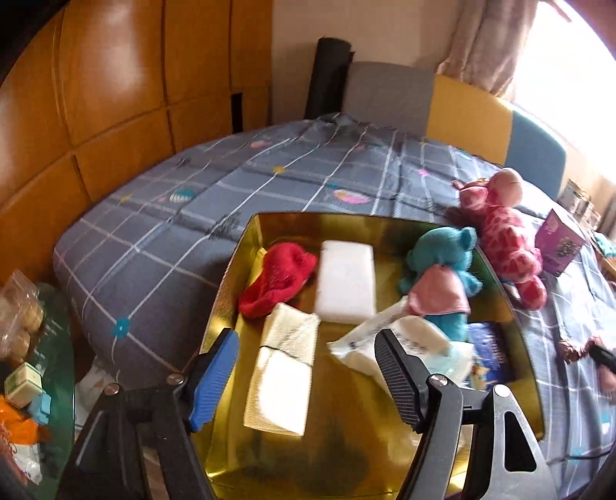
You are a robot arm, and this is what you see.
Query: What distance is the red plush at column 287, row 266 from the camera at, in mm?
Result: 223
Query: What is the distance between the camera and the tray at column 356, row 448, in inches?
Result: 5.4
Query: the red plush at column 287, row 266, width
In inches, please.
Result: 1.5
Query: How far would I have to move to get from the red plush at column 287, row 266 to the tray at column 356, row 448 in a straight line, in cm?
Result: 17.2
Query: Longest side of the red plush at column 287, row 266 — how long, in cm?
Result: 8.4
